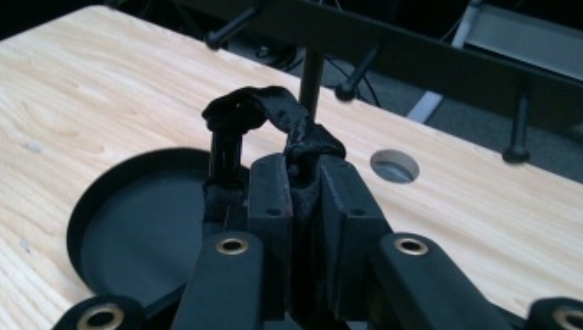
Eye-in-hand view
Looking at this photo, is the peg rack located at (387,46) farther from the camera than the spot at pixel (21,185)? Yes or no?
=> No
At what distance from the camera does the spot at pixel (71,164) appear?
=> 360 millimeters
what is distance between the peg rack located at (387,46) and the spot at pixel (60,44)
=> 510 millimeters
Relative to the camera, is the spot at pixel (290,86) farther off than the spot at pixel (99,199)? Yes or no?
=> Yes
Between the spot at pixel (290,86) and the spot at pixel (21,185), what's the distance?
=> 312 millimeters
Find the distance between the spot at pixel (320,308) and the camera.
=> 89 millimeters
